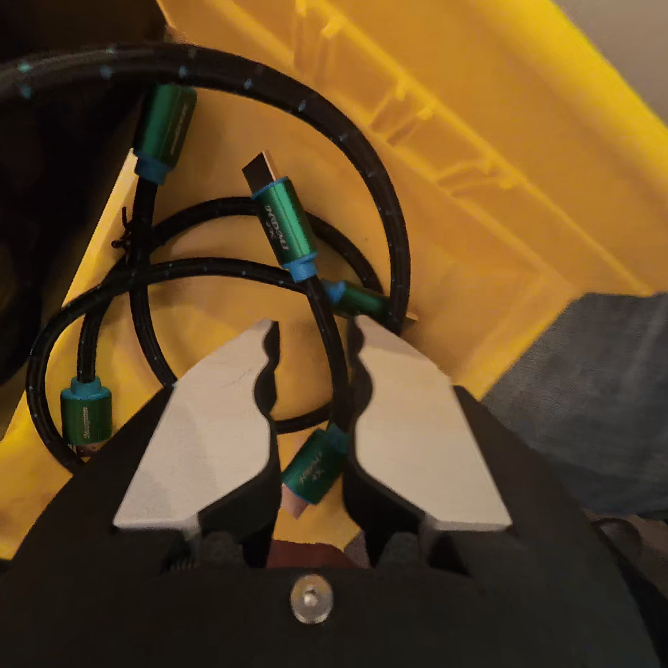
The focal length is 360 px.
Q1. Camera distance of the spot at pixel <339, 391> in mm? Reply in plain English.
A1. Roughly 146 millimetres from the viewpoint.

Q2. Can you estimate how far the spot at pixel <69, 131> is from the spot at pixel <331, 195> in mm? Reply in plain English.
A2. I'd say 88 millimetres.

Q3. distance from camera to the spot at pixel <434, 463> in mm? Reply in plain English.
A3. I'd say 72 millimetres.

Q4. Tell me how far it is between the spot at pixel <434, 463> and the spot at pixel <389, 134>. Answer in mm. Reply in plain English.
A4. I get 81 millimetres.

